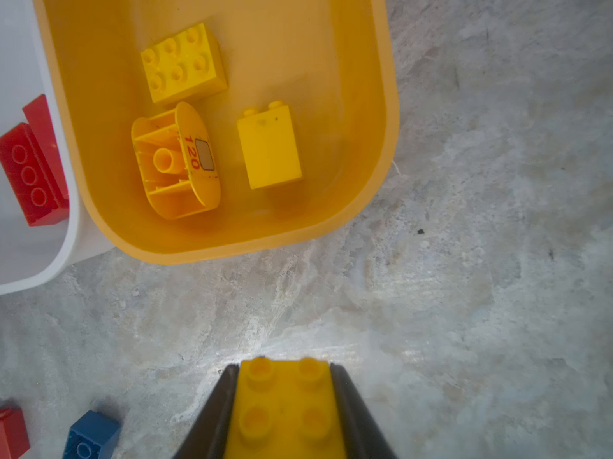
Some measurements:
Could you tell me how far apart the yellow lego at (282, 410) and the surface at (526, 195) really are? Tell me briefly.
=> About 190 mm, straight-line.
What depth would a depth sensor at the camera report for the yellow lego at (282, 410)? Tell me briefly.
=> It's about 74 mm away.
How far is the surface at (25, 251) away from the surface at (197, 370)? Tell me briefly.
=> About 175 mm, straight-line.
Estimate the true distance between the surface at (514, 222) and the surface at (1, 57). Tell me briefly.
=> It comes to 398 mm.
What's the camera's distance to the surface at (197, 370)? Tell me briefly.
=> The camera is 207 mm from the surface at (197, 370).
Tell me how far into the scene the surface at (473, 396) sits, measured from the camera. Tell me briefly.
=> About 191 mm from the camera.
